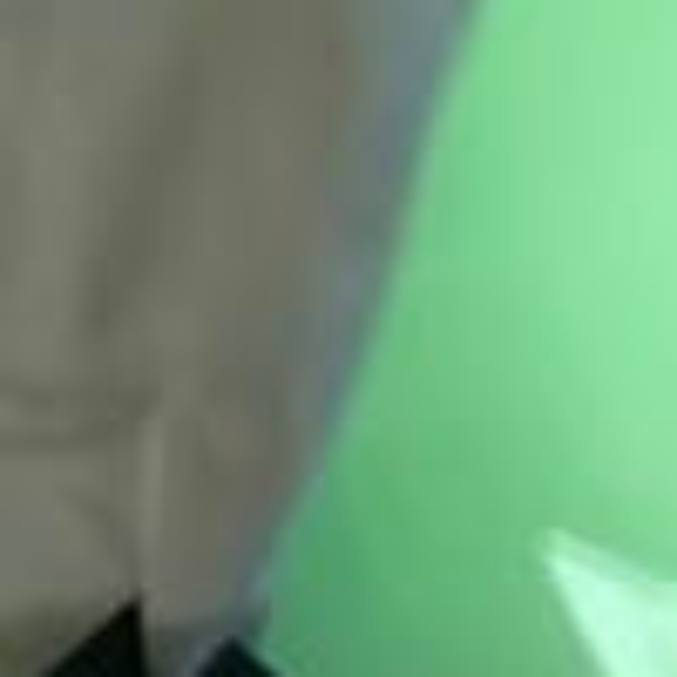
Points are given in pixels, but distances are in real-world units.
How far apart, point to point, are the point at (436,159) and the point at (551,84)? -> Around 1.5 cm, point to point.
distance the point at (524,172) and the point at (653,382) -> The distance is about 2.6 cm.
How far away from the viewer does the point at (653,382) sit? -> The depth is 17.0 cm.
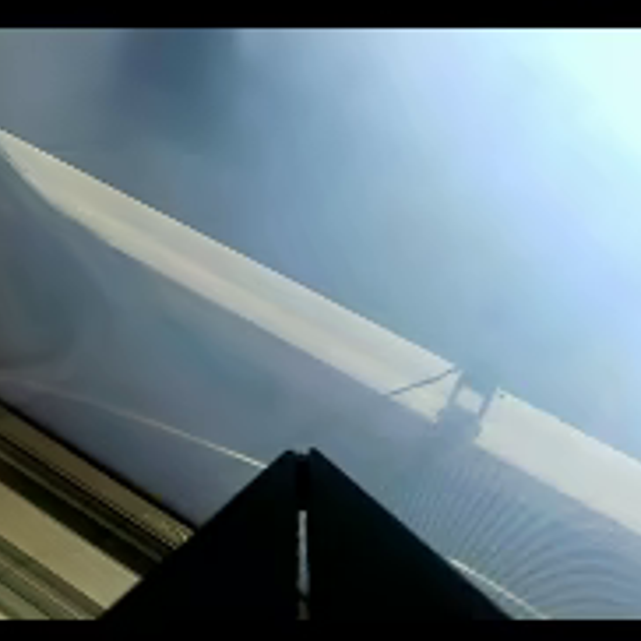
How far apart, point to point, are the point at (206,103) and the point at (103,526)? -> Around 18.0 cm, point to point.
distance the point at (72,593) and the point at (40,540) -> The distance is about 2.7 cm.
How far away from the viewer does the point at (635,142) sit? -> The depth is 21.1 cm.
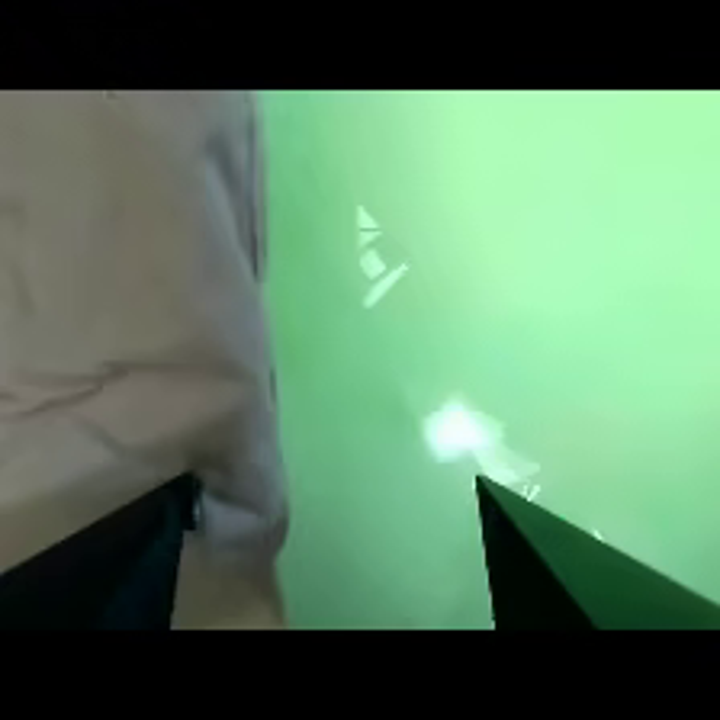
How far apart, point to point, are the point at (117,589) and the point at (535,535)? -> Around 7.4 cm, point to point.
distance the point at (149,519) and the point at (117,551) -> The distance is about 1.5 cm.
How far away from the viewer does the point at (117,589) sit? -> The depth is 12.3 cm.
